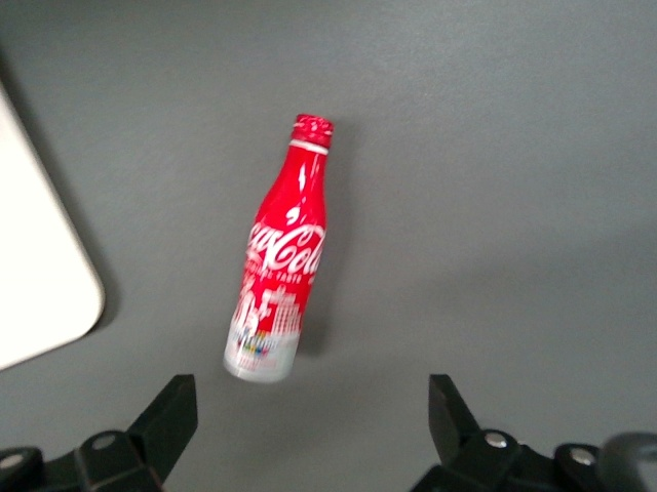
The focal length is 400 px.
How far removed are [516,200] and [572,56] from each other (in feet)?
0.36

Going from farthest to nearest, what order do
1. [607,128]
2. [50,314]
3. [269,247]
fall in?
1. [50,314]
2. [607,128]
3. [269,247]

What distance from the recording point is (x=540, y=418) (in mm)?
324

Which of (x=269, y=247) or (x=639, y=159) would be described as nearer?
(x=269, y=247)

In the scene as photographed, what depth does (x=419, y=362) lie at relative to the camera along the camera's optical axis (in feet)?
1.05

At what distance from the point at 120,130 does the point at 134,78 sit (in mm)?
41

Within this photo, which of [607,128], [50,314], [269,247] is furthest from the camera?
[50,314]

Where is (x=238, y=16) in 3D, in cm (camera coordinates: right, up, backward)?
(-6.9, 16.9, -28.8)

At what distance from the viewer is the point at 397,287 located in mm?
312

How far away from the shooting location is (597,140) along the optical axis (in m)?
0.29

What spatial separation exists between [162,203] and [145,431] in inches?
9.25

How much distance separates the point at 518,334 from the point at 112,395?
0.34 m

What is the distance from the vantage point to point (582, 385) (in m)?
0.32

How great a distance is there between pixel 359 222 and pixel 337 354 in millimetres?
108

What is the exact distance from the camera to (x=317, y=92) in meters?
0.29

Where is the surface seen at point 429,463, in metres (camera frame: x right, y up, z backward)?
(0.082, -0.185, -0.333)

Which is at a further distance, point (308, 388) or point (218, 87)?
point (308, 388)

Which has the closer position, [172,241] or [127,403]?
[172,241]

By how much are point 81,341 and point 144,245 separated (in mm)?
101

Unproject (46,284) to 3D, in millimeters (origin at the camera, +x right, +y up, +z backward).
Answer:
(-234, -31, -319)

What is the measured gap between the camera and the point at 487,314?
0.31 meters

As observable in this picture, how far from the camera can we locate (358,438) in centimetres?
33.2

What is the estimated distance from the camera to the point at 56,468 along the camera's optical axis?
95mm
